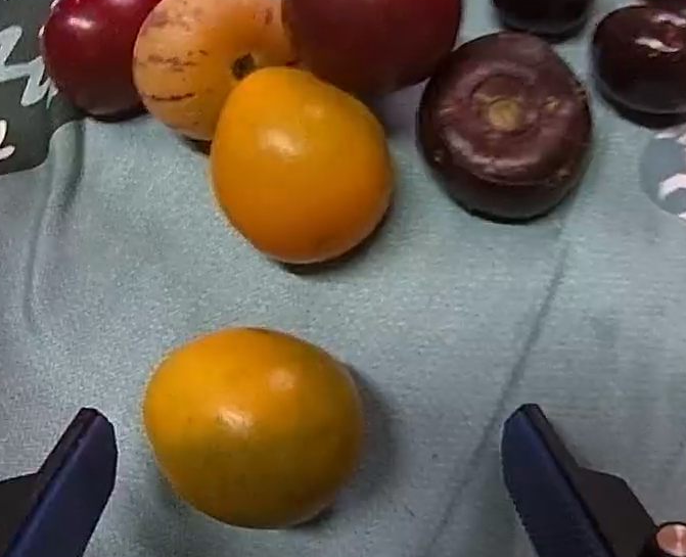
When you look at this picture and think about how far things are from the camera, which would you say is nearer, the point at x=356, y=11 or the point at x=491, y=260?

The point at x=356, y=11.

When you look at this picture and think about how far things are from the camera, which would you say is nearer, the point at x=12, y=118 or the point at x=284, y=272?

The point at x=284, y=272.

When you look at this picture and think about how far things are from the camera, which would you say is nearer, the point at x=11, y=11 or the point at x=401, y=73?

The point at x=401, y=73.

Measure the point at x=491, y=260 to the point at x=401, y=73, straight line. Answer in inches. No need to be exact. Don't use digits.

Two inches.

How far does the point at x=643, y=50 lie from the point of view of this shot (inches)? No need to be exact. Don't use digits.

Five inches.

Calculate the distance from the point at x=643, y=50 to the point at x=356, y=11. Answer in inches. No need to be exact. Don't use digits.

Three inches.

